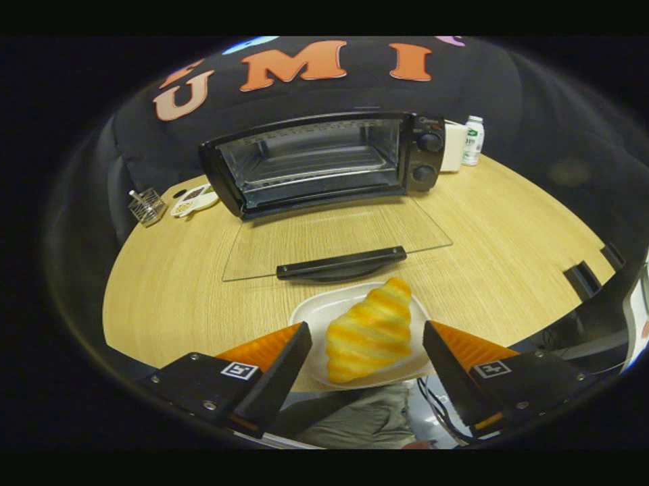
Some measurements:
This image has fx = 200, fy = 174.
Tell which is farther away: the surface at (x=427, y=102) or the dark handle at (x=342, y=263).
the surface at (x=427, y=102)
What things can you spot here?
There is a black toaster oven, a croissant-shaped item on a white plate, a white bottle, a wooden tabletop, gripper fingers and large letters on a dark backdrop.
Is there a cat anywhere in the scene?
No, there isn't.
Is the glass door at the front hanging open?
Yes, it's open.
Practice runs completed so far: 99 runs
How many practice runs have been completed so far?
So far, 99 runs have been completed.
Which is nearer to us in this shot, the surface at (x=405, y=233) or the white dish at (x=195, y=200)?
the surface at (x=405, y=233)
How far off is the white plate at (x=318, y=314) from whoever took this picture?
0.221 metres
